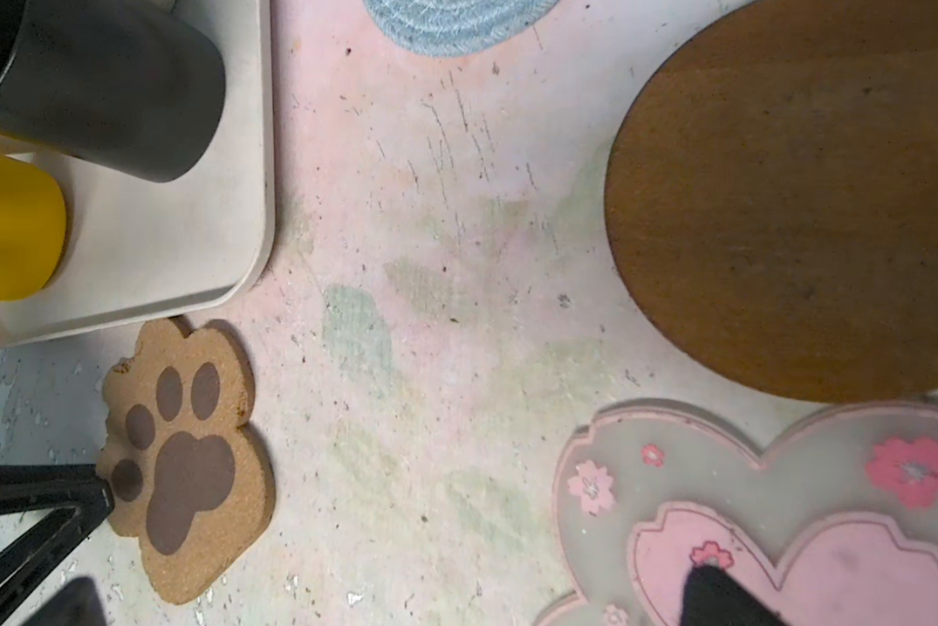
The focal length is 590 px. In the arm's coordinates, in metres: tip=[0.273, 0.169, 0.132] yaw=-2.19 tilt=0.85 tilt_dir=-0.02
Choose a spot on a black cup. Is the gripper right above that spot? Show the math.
Black cup: pixel (66, 64)
Going straight down, the gripper lands at: (578, 496)
Gap right in the picture ≈ -0.167 m
Gap up in the picture ≈ 0.153 m
Picture right, in the arm's axes = (cos(yaw), sin(yaw)) = (cos(-2.19), sin(-2.19)) = (-0.580, -0.814)
Picture up, in the arm's axes = (-sin(yaw), cos(yaw)) = (0.814, -0.580)
Move = gap right × picture right + gap up × picture up = -0.167 × (-0.580, -0.814) + 0.153 × (0.814, -0.580) = (0.221, 0.047) m
Target = tip + move = (0.273, 0.169) + (0.221, 0.047) = (0.494, 0.216) m
Length of the move = √(0.221² + 0.047²) = 0.226 m
Lined up (within 0.02 m)? 0.226 ≥ 0.02, so no
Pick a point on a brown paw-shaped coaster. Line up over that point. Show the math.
Brown paw-shaped coaster: pixel (182, 461)
Going straight down, the gripper lands at: (578, 496)
Gap right in the picture ≈ -0.191 m
Gap up in the picture ≈ 0.001 m
Picture right, in the arm's axes = (cos(yaw), sin(yaw)) = (cos(-2.19), sin(-2.19)) = (-0.580, -0.814)
Picture up, in the arm's axes = (-sin(yaw), cos(yaw)) = (0.814, -0.580)
Move = gap right × picture right + gap up × picture up = -0.191 × (-0.580, -0.814) + 0.001 × (0.814, -0.580) = (0.112, 0.155) m
Target = tip + move = (0.273, 0.169) + (0.112, 0.155) = (0.385, 0.324) m
Length of the move = √(0.112² + 0.155²) = 0.191 m
Lined up before moving (within 0.02 m)? 0.191 ≥ 0.02, so no
